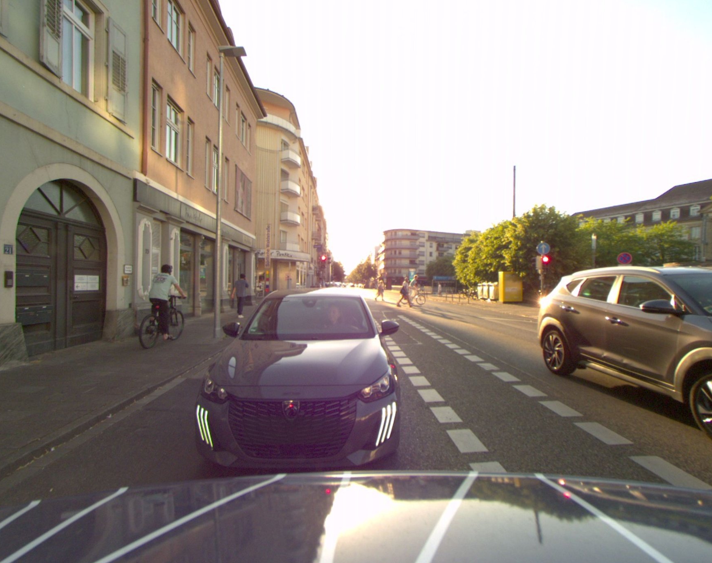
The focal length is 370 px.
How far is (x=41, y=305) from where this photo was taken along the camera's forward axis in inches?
260

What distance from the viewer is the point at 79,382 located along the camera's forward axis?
18.2 feet

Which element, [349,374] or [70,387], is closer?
[349,374]

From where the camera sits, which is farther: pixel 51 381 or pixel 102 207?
pixel 102 207

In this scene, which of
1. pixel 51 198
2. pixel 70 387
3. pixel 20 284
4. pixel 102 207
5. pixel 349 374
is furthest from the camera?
pixel 102 207

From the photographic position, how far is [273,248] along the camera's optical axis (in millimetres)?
37316

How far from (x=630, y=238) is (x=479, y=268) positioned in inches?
1827

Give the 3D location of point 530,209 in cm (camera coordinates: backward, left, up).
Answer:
(-2914, -1348, 549)

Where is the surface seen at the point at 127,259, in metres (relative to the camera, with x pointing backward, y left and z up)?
(-8.80, 5.44, 0.53)

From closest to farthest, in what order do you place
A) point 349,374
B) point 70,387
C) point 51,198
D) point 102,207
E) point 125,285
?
point 349,374
point 70,387
point 51,198
point 102,207
point 125,285

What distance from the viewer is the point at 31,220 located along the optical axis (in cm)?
634

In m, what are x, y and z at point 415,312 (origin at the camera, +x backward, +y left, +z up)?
(-19.27, -3.10, -1.58)

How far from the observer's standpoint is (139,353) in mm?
7401

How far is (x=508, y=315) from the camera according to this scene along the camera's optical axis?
66.6 feet

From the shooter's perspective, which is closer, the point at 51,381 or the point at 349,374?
the point at 349,374

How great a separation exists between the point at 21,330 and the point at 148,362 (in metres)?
1.99

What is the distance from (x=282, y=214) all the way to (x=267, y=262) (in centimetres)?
815

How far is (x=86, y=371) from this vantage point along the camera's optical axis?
628 cm

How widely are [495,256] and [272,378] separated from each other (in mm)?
31956

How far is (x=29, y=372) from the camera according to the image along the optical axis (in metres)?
5.98

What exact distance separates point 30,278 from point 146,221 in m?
3.42

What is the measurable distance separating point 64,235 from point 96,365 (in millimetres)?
2580

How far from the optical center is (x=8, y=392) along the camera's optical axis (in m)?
4.93
